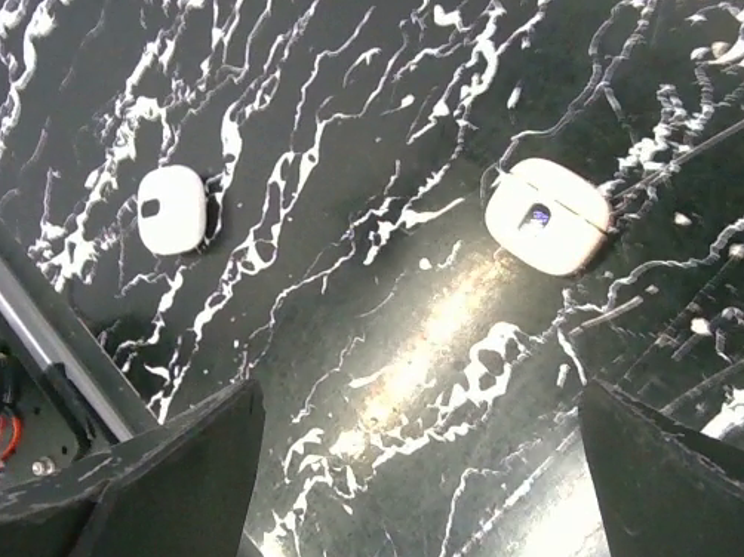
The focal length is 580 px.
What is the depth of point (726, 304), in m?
0.25
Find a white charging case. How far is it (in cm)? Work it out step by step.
Location: (172, 197)
Edges: (172, 166), (172, 254)
Size in pixels = 254 − 166 = 88 px
True size ≈ 5.4 cm
Depth = focal length × true size ÷ size in pixels = 580 × 5.4 ÷ 88 = 35.6 cm
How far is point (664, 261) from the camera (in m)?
0.26
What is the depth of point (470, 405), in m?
0.30
